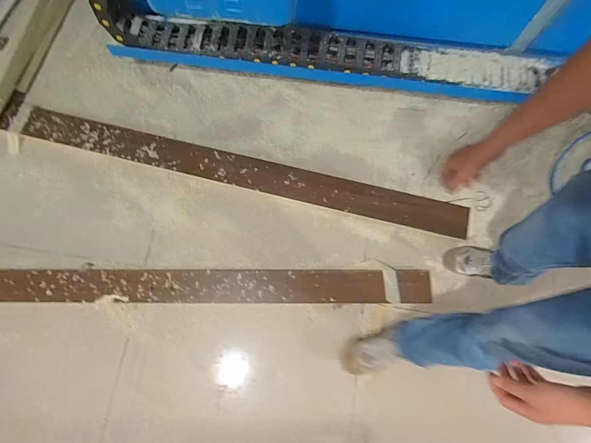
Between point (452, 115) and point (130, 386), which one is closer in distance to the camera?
point (130, 386)

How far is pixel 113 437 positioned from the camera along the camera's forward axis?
1.12 meters

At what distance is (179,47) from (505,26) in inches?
45.13

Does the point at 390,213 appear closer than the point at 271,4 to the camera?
No

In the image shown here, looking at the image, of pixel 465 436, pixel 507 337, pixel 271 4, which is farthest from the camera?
pixel 465 436

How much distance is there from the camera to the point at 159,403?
45.03 inches

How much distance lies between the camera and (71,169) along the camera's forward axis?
1.32m

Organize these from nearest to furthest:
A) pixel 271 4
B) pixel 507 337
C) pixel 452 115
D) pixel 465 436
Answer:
pixel 507 337 → pixel 271 4 → pixel 465 436 → pixel 452 115

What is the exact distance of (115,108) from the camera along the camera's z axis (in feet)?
4.66

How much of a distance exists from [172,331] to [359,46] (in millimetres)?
1210

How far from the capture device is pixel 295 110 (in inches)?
54.08

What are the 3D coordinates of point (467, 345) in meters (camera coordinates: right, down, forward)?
(0.381, 0.275, 0.742)

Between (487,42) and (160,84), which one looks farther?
(160,84)

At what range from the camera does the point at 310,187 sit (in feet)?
4.14

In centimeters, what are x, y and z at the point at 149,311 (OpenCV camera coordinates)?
(-51.2, 31.5, 118.0)

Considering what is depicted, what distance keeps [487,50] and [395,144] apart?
45.1 centimetres

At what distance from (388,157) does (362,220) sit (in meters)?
0.28

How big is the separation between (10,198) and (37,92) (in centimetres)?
46.3

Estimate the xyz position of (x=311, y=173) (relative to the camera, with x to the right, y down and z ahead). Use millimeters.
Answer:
(63, -188, 1304)

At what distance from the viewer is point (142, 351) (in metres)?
1.18

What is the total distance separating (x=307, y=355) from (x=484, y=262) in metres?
0.70

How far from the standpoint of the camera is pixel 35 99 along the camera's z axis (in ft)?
4.55

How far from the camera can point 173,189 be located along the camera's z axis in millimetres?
1296
